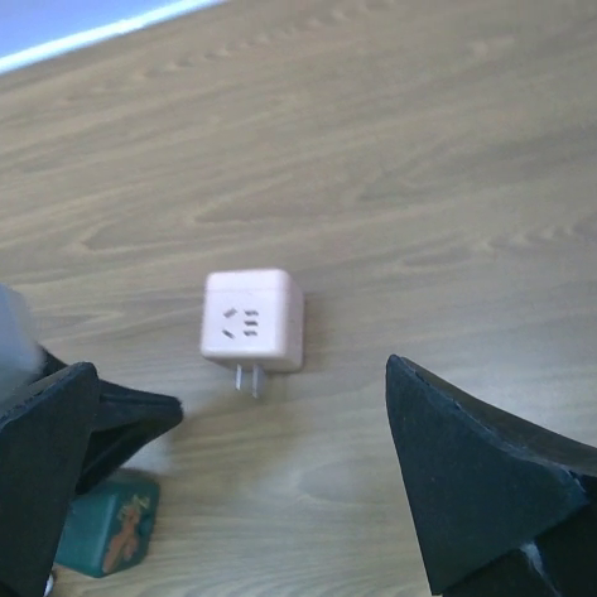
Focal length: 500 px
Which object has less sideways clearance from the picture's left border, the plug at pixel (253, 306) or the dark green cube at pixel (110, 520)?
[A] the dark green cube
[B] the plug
A
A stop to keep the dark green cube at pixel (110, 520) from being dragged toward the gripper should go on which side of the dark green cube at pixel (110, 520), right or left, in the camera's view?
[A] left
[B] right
B
